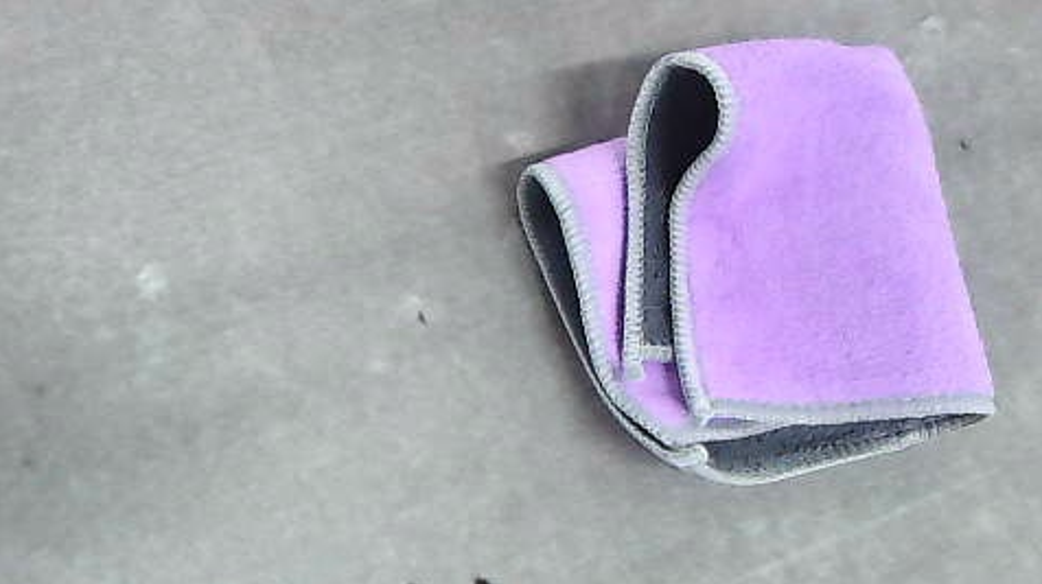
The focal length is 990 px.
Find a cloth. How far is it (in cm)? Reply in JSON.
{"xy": [749, 261], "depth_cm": 32.5}
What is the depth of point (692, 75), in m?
0.300
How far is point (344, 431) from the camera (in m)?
0.296
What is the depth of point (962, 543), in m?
0.339
